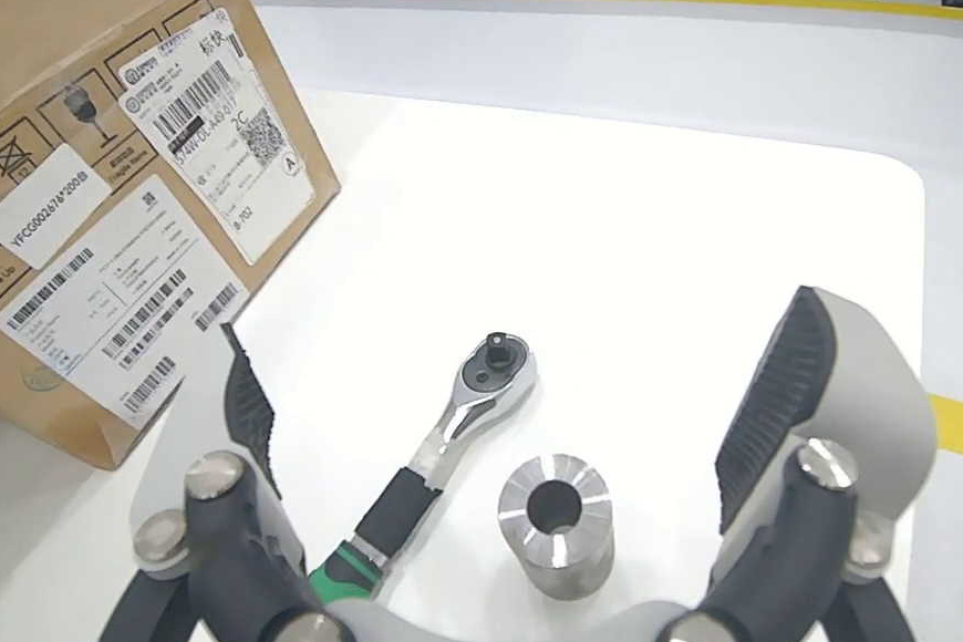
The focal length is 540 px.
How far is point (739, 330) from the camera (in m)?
0.267
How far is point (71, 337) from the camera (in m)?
0.264
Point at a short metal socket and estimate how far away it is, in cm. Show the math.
Pixel: (555, 527)
Edge pixels: (500, 529), (613, 524)
Apparent size = sqrt((613 - 500)^2 + (529 - 524)^2) = 113 px
Physical size: about 3.7 cm
Distance from the camera = focal length * physical size / apparent size = 540 * 3.7 / 113 = 17.7 cm
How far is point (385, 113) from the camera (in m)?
0.459
